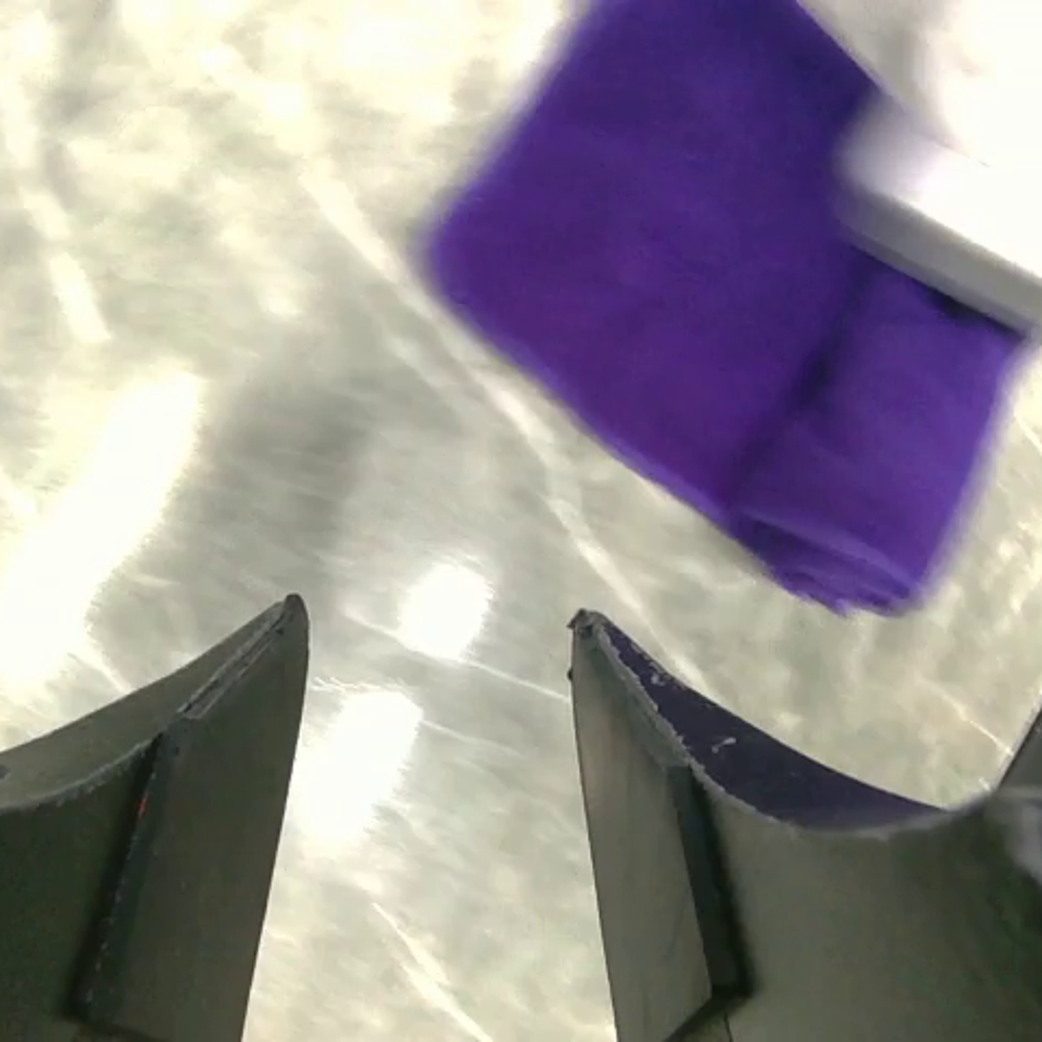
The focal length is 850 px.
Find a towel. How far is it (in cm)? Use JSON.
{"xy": [715, 328], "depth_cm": 28.2}
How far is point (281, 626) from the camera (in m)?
0.133
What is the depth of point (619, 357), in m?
0.275
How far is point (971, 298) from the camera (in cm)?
27.3
